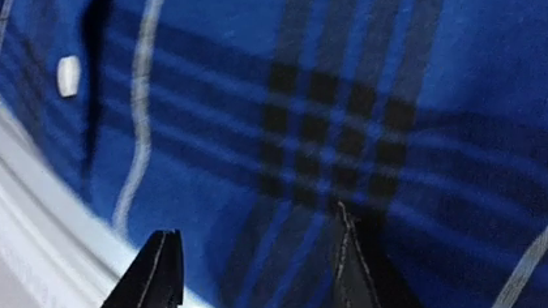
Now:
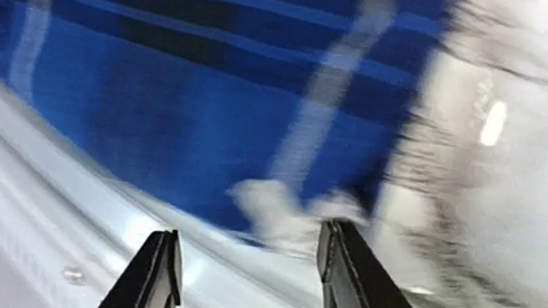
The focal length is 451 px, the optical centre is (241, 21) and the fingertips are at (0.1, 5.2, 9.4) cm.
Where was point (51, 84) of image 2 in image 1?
[153, 223]
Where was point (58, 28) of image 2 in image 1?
[159, 164]
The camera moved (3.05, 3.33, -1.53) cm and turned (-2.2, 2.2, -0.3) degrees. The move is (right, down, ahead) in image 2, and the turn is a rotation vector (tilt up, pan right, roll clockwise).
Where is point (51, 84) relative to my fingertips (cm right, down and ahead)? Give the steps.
Same point in image 1: (153, 223)
Lens distortion: too large to triangulate
Depth by eye ≈ 13.7 cm
Right of the camera ≈ -6.2 cm
Down from the camera ≈ 2.0 cm
From the fingertips = (right, down, depth) - fingertips = (-6.2, 2.0, 13.7) - (0.1, 5.2, 9.4) = (-6.3, -3.2, 4.3) cm
Between the fingers? no
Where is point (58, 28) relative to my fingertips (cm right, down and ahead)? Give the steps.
Same point in image 1: (159, 164)
Lens distortion: small
Without the rotation = (159, 164) rotated by (2.2, -2.2, 0.3) degrees = (141, 146)
Disparity in y = 146 - 28 = 118 px
Pixels from centre = 146 - 21 = 125 px
Depth = (focal length × move down - pixels from centre × move ahead) / disparity = (451 × 3.33 - 125 × (-1.53)) / 118 = (1501.83 - (-191.25)) / 118 = 1693.08 / 118 = 14.3 cm
Right of the camera ≈ -6.2 cm
Down from the camera ≈ 0.2 cm
From the fingertips = (right, down, depth) - fingertips = (-6.2, 0.2, 14.3) - (0.1, 5.2, 9.4) = (-6.3, -5.0, 4.9) cm
Between the fingers? no
